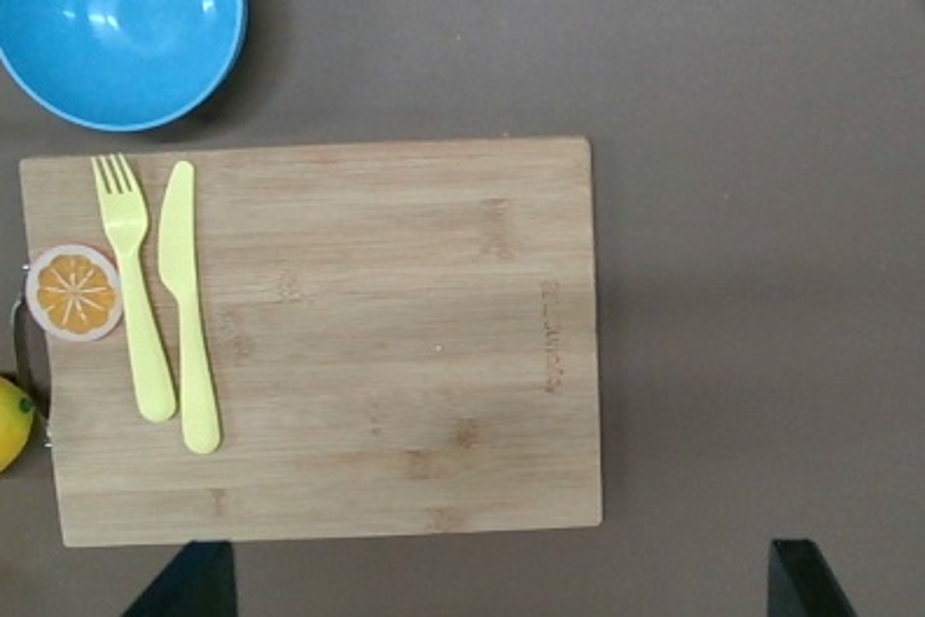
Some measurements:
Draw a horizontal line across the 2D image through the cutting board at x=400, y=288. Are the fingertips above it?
No.
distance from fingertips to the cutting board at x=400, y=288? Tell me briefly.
14.9 in.
